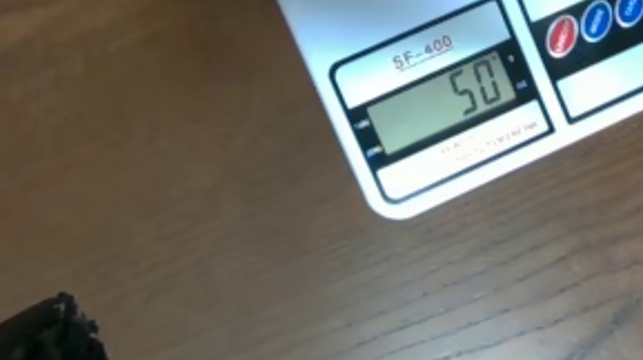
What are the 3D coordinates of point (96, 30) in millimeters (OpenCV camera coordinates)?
(-83, -57, 281)

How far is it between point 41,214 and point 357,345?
0.126 meters

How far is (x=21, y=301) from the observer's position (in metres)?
0.288

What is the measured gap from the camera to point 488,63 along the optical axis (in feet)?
0.832

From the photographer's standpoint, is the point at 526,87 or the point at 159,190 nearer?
the point at 526,87

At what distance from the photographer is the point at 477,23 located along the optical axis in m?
0.251

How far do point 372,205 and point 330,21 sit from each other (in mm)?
67

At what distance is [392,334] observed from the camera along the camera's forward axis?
280 millimetres

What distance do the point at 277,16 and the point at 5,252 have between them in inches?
5.17

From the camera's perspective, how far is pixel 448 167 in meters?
0.259

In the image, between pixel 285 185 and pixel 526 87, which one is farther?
pixel 285 185

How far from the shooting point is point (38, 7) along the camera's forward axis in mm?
282

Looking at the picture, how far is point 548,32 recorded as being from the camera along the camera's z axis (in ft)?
0.824

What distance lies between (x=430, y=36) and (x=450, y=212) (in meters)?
0.069

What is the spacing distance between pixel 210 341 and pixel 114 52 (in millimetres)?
114

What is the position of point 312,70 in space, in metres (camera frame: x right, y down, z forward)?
(-0.002, -0.039, 0.255)

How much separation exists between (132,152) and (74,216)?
1.23 inches

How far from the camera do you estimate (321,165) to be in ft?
0.914

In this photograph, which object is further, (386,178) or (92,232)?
(92,232)

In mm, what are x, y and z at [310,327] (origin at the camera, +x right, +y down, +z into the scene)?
(-3, 55, 282)

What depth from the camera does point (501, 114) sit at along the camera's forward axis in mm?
256
